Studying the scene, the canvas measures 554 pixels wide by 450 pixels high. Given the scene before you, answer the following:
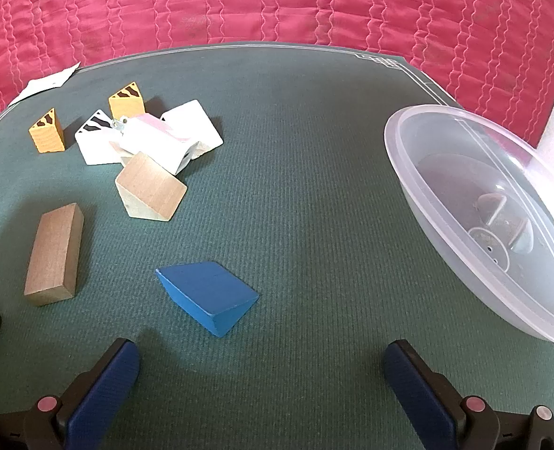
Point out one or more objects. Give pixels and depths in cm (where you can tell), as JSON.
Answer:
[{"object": "pale wood wedge", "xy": [149, 195], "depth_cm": 14.9}, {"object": "green mat", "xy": [307, 164], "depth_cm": 19.5}, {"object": "brown block", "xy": [55, 256], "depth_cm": 11.8}, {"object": "clear plastic tub", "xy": [491, 225]}, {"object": "blue wedge", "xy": [208, 293], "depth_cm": 10.7}]

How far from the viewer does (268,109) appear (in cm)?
25.1

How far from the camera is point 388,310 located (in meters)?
0.124

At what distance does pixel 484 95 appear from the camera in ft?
1.636

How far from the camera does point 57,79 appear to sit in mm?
379

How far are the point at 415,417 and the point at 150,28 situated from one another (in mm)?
634

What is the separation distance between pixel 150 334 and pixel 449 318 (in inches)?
5.57

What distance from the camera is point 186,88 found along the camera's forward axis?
0.290 m

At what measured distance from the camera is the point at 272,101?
26.4cm

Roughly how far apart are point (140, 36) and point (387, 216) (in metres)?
0.558

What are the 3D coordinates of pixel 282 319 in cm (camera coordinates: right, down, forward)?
(0.3, 4.0, 11.9)

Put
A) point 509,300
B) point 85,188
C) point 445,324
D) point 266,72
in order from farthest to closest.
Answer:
1. point 266,72
2. point 85,188
3. point 445,324
4. point 509,300

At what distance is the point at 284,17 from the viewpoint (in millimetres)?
436

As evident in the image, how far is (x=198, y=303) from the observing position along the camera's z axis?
3.95 inches

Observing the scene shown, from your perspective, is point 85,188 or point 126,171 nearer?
point 126,171

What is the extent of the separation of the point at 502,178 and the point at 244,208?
9.46 inches

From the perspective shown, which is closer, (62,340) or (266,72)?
(62,340)

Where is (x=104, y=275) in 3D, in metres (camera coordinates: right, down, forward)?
(-0.087, 0.024, 0.127)
